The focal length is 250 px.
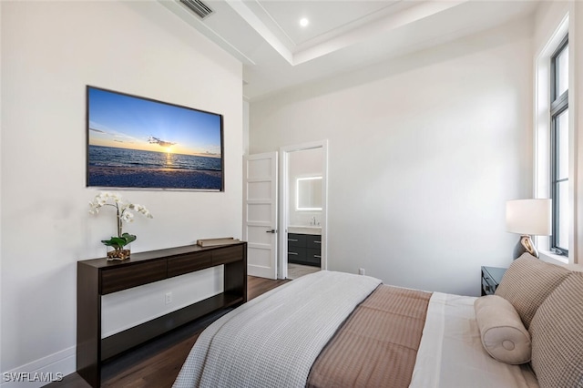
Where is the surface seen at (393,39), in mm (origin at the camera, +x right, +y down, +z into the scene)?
(1208, -1837, 3021)

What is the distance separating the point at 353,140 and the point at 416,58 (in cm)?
126

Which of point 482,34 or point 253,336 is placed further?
point 482,34

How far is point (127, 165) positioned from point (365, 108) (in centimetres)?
301

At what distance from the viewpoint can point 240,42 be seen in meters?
3.05

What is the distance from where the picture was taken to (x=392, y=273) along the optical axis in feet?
10.9

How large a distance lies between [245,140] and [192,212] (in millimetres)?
2255

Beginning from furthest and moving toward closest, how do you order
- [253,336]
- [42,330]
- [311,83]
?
[311,83]
[42,330]
[253,336]

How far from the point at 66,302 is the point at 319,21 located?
366 centimetres

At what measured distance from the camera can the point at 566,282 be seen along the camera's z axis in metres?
1.07

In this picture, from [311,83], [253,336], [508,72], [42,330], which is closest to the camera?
[253,336]

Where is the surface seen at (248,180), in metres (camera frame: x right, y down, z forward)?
(-0.78, -0.24, 4.60)

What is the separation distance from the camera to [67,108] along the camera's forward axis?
6.49 ft

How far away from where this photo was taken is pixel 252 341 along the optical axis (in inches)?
47.6

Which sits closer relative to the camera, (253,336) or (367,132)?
(253,336)

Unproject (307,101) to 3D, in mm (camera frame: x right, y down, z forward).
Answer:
(259, -1502, 4125)

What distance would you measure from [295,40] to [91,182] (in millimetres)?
2837

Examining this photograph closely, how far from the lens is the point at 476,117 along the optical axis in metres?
2.88

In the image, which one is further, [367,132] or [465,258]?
[367,132]

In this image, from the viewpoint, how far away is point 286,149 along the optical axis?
428 centimetres

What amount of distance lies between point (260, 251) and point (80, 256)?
2679 millimetres

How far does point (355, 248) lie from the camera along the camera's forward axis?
11.8ft

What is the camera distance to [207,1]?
245cm
